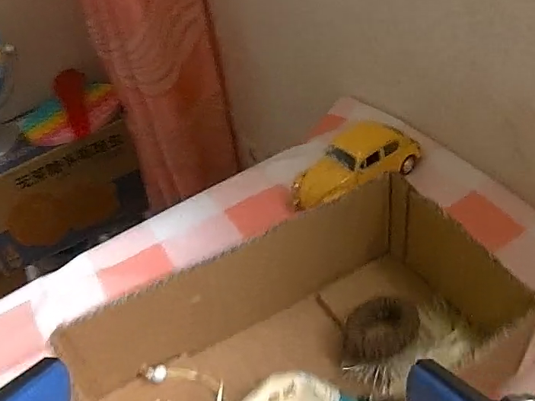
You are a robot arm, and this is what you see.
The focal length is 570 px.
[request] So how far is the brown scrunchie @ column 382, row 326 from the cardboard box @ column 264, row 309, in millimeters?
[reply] ~75 mm
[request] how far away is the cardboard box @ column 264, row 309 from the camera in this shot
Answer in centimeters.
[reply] 35.3 cm.
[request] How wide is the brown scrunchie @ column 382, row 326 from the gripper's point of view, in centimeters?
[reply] That'd be about 4.6 cm.
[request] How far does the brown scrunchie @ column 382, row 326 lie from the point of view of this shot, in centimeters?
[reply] Roughly 32.0 cm.
